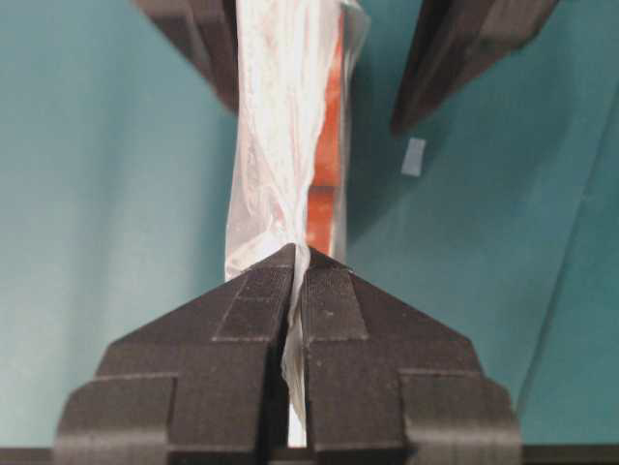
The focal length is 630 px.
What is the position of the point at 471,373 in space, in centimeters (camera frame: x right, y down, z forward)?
(2.1, 1.7, 8.0)

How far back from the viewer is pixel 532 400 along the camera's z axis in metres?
0.344

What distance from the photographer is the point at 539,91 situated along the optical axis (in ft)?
0.969

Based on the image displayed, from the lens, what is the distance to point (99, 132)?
311 mm

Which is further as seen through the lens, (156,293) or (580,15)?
(156,293)

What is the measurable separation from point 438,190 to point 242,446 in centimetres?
25.1

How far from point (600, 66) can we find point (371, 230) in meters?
0.130

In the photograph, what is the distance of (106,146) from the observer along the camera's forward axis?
31.3 centimetres

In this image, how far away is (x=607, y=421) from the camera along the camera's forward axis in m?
0.346

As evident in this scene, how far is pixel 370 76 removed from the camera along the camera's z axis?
0.974 ft

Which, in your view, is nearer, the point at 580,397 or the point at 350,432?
the point at 350,432

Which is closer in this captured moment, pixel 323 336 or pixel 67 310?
pixel 323 336

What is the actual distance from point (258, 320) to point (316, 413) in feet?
0.083

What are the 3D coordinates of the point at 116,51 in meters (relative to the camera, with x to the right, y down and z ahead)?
(-0.090, -0.090, 0.299)

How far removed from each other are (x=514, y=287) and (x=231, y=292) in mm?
243

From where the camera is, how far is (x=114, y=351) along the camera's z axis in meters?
0.087

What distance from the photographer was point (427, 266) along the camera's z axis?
0.324 m

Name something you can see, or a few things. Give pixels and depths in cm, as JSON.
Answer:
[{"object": "small pale tag", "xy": [413, 156], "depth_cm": 30.7}]
